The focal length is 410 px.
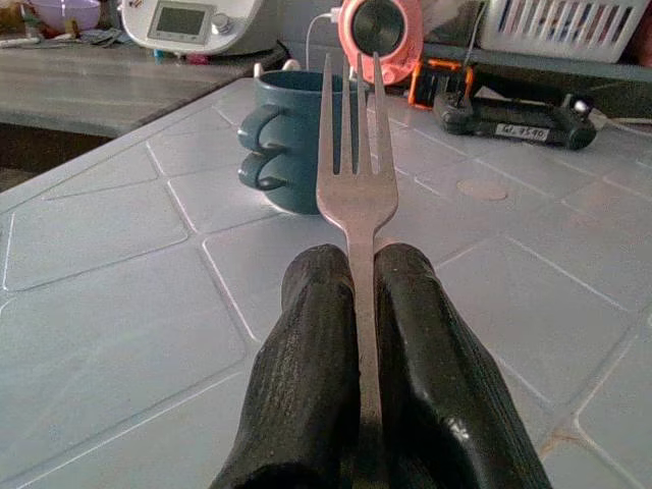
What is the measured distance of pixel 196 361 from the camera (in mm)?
187

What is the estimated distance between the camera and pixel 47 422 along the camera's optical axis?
156 mm

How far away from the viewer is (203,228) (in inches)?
10.91

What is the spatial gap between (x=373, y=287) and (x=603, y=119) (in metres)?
0.647

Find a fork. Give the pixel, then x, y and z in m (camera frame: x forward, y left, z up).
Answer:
[355,184], at (0.120, -0.008, 0.016)

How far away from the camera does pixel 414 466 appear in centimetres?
6.1

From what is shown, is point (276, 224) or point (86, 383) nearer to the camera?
point (86, 383)

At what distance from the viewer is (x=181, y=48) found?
29.06 inches

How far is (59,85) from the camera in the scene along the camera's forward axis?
0.560m

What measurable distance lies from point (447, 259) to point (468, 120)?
11.13 inches

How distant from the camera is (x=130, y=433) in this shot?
156mm

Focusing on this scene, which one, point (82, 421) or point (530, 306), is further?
point (530, 306)

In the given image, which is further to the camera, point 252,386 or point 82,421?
point 82,421

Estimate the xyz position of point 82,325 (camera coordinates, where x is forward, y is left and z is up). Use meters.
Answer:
(0.197, 0.118, -0.041)

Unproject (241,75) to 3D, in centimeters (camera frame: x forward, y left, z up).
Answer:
(71.6, 14.8, 28.6)

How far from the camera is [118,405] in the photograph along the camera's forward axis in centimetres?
16.4

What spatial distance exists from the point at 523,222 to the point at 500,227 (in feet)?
0.081
